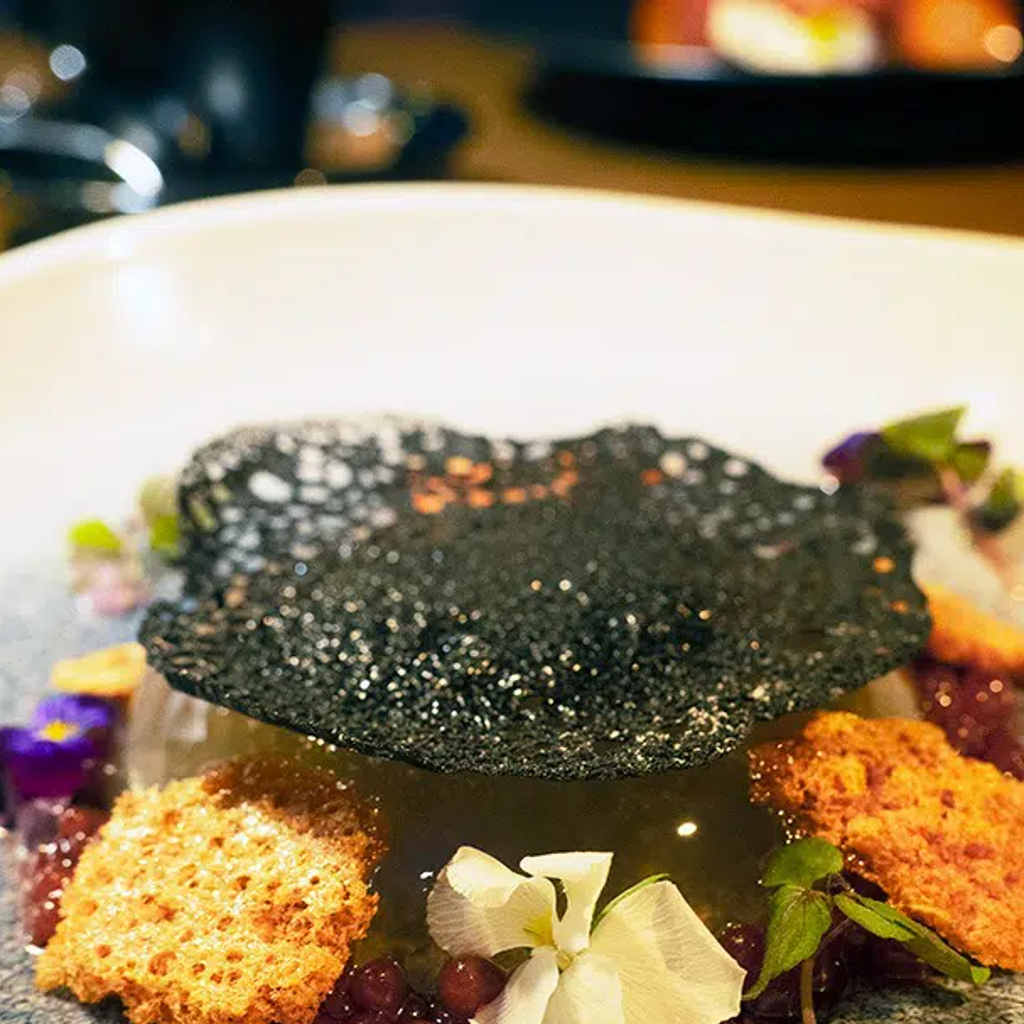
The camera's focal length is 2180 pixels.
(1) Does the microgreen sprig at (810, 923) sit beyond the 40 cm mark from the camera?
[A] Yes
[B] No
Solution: B
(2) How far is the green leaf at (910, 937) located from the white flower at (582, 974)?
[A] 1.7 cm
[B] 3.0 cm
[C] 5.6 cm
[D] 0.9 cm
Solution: B
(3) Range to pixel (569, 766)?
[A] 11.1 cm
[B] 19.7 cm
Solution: B
